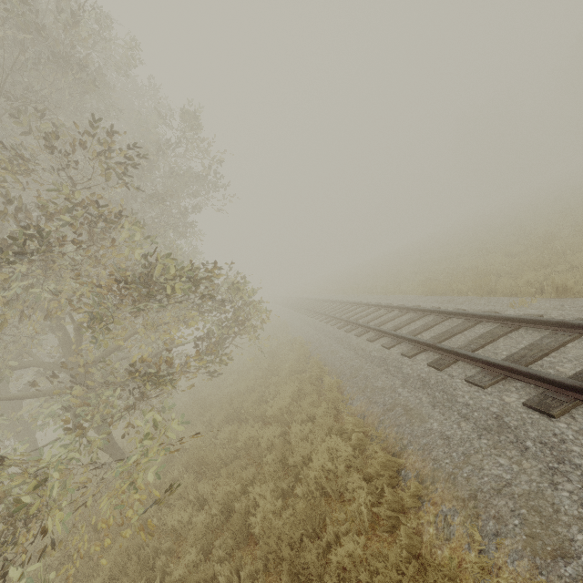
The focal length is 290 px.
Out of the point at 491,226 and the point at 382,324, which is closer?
the point at 382,324

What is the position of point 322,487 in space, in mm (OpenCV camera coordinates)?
(504, 3244, 4816)

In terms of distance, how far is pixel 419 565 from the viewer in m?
3.18

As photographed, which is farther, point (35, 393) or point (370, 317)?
point (370, 317)

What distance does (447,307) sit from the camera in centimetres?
900

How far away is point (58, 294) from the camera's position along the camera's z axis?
16.3 ft

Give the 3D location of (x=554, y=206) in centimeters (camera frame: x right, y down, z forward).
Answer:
(1893, -614, 2100)

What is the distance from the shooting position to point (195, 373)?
6.18 m

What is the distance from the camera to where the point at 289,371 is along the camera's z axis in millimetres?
10547

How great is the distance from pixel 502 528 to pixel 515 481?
0.57 m

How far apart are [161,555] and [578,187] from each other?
33693 mm

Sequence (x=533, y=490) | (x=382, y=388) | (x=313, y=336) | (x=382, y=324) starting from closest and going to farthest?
(x=533, y=490) → (x=382, y=388) → (x=382, y=324) → (x=313, y=336)

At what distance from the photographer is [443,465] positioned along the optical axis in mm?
3756

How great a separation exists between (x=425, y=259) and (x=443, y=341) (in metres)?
17.3

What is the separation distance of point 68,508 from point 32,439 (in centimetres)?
353

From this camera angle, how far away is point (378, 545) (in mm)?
3693

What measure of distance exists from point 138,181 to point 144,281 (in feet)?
22.6

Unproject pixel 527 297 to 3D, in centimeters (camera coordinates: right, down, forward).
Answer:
(631, 16, 778)

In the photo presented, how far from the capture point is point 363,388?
6645 mm

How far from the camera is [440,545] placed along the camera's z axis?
10.5 feet

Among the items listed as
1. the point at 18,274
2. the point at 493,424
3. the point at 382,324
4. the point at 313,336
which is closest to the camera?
the point at 493,424

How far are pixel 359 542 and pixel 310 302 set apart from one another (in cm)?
2146

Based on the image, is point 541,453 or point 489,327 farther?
point 489,327
